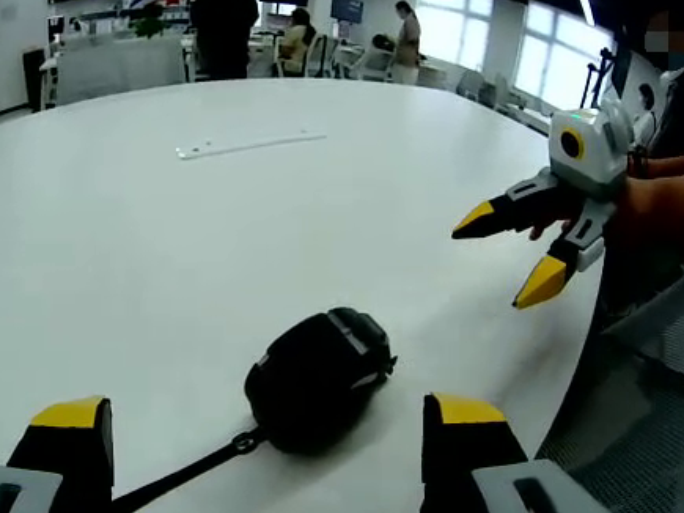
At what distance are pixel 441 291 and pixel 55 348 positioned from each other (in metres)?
0.362

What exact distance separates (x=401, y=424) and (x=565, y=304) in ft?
0.985

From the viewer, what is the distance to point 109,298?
9.30 inches

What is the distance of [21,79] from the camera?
251.1cm

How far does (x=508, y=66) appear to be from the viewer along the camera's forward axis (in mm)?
4414

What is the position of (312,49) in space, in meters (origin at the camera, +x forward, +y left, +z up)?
(2.918, 0.230, 2.098)

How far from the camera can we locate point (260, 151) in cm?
52.0

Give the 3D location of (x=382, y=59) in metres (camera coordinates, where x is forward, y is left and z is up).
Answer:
(3.652, -0.607, 2.448)

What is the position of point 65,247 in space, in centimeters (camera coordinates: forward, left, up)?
(26.2, 28.9, 0.5)

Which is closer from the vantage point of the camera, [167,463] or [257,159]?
[167,463]

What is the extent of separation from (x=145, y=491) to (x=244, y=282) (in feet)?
0.650

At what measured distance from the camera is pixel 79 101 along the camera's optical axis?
704 mm

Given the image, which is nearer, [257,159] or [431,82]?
[257,159]

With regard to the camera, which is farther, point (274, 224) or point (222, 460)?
point (274, 224)

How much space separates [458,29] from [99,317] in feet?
21.248

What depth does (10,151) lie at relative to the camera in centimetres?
38.8

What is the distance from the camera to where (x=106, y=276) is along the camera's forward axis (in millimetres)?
253

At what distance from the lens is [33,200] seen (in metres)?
0.302

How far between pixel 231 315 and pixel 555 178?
1.049 ft

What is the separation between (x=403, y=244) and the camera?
391 millimetres

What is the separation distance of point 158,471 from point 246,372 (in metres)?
0.098

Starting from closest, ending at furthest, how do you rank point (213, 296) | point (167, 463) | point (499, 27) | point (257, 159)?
point (167, 463), point (213, 296), point (257, 159), point (499, 27)

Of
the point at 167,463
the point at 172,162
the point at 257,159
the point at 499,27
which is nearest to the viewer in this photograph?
the point at 167,463
